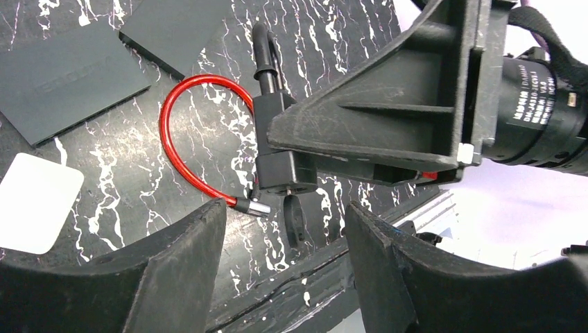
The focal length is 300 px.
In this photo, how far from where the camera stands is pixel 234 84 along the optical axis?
498 millimetres

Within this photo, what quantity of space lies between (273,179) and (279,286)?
0.439m

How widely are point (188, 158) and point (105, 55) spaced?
0.173 meters

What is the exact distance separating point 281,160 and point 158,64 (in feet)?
1.261

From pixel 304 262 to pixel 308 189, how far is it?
43.3cm

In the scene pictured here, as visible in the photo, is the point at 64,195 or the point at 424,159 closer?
the point at 424,159

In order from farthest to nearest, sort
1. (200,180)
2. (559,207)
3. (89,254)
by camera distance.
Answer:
(559,207) → (200,180) → (89,254)

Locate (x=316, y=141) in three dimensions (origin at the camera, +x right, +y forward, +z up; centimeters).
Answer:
(1.3, 13.6, 1.3)

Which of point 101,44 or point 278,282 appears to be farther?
point 278,282

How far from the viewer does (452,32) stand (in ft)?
0.433

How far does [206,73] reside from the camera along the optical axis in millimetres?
482

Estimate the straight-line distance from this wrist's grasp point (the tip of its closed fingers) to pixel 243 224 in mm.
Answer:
364

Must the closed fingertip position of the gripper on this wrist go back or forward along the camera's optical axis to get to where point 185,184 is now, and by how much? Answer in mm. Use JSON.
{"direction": "forward", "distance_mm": 305}

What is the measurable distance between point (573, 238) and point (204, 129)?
30.45 inches

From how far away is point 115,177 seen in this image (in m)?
0.406

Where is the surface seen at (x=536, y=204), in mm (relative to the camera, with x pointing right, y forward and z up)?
(548, 655, -77)

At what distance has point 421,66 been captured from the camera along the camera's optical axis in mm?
139

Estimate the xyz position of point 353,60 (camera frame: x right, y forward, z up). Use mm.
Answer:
(142, 658, 239)

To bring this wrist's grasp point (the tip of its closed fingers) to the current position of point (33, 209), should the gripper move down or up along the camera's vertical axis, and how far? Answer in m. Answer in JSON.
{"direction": "down", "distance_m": 0.029}

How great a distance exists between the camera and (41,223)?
0.344m

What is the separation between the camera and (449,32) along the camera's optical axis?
0.434 ft

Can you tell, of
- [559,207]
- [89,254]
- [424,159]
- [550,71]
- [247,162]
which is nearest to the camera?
[424,159]

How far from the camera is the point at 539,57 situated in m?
0.159

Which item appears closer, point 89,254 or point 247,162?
point 89,254

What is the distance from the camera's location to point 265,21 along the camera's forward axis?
0.547 metres

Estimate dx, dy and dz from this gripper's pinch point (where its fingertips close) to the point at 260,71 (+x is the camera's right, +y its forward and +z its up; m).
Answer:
(-0.012, 0.006, 0.068)

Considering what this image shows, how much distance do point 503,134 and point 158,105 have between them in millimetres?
426
